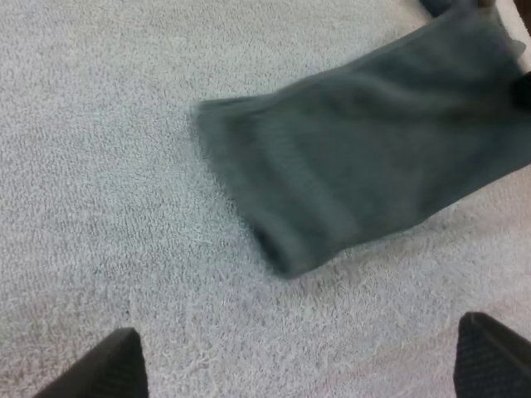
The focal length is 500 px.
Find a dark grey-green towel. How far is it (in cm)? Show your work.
Pixel: (334, 162)
Opposite edges: (345, 64), (410, 226)
Apparent span = √((410 − 345)² + (226 − 64)²) = 175 px
True span ≈ 15.2 cm
Depth = focal length × true span ÷ apparent span = 500 × 15.2 ÷ 175 = 43.4 cm
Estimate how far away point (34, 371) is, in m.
0.271
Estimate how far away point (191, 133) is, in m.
0.361
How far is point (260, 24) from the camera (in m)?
0.426
